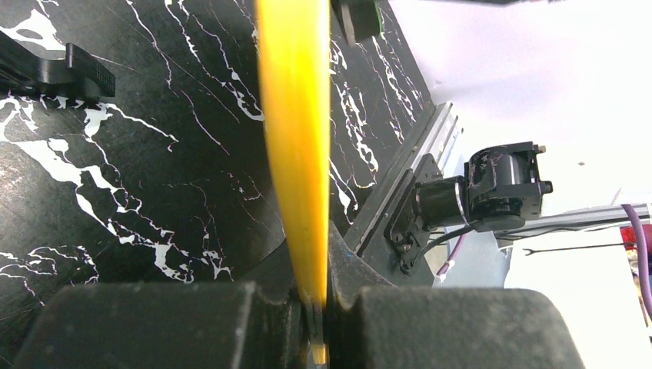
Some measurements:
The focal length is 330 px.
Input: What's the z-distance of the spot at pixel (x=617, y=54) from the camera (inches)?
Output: About 19.5 in
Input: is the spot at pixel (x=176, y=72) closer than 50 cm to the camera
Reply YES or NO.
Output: YES
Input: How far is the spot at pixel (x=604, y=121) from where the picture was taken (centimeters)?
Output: About 55.3 cm
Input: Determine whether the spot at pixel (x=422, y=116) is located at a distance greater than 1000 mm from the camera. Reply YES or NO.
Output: NO
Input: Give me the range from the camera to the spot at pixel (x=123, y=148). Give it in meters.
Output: About 0.192 m
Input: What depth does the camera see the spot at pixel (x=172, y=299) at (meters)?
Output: About 0.033 m
